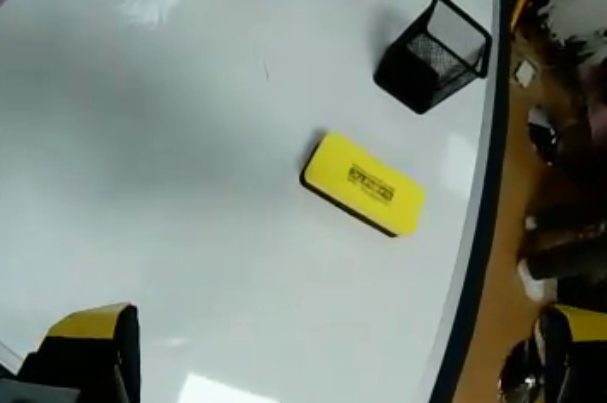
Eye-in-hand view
Estimate depth: the yellow eraser. A rough figure will do.

Maybe 301 mm.

Before I do anything, I need to know how wide the yellow eraser is. A rough figure will do.

53 mm, roughly.

Need to know how long the yellow eraser is before moving on. A rough figure will do.

I'd say 109 mm.

